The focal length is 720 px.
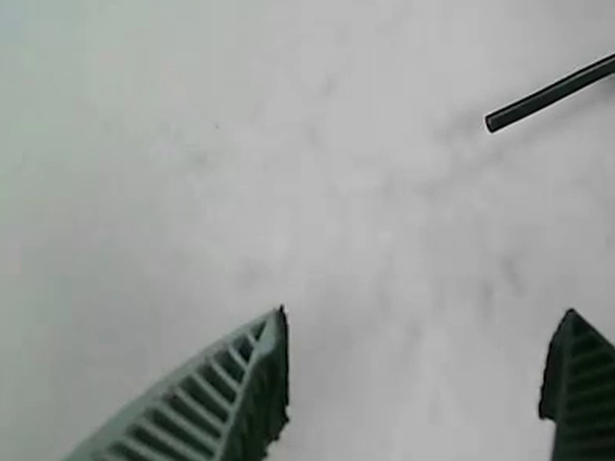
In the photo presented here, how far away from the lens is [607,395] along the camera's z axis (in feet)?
0.353

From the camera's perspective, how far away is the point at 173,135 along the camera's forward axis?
221mm

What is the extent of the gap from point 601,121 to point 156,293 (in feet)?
0.442

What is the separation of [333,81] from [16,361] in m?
0.122

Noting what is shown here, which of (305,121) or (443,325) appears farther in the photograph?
(305,121)

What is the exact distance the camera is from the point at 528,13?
8.65 inches

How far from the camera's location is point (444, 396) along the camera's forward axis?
0.597 feet

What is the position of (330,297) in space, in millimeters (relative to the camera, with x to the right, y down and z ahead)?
(6, 18, 195)

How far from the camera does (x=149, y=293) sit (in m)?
0.202

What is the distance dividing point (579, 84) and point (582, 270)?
5.1 centimetres

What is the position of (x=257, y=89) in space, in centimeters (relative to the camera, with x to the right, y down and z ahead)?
(-1.6, -4.4, 22.4)

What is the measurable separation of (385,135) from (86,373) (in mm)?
107

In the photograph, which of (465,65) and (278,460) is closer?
(278,460)

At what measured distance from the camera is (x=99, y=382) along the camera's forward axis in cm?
19.5

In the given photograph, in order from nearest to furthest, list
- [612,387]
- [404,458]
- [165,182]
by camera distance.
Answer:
[612,387], [404,458], [165,182]

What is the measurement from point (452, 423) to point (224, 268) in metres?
0.073

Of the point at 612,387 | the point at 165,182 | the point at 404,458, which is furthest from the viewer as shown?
the point at 165,182

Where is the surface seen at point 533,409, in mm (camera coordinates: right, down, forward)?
(55, 43, 178)

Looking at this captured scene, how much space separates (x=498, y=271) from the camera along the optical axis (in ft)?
0.629

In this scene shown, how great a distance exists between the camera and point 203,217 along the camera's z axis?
0.209 meters

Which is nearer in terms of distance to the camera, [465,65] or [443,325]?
[443,325]

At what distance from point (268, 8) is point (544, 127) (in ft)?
0.317

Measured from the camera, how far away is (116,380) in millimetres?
195
